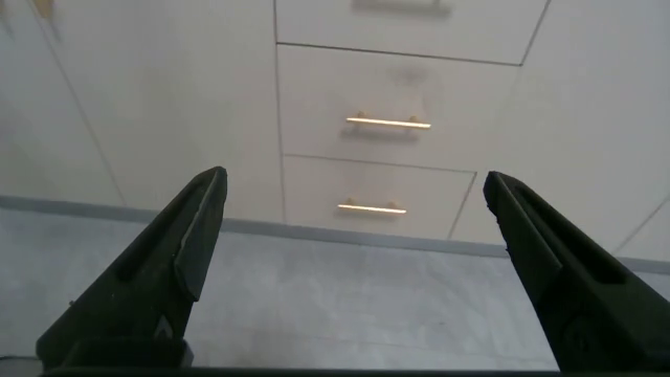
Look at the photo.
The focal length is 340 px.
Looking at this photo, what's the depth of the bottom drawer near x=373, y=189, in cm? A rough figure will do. Roughly 72 cm.
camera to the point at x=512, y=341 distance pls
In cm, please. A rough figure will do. Its depth is about 75 cm.
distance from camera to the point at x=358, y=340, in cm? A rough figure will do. I'd say 73 cm.
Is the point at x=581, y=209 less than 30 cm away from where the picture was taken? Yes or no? no
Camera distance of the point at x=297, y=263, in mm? It's 849 mm away.
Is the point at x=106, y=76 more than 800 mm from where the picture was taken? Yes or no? no
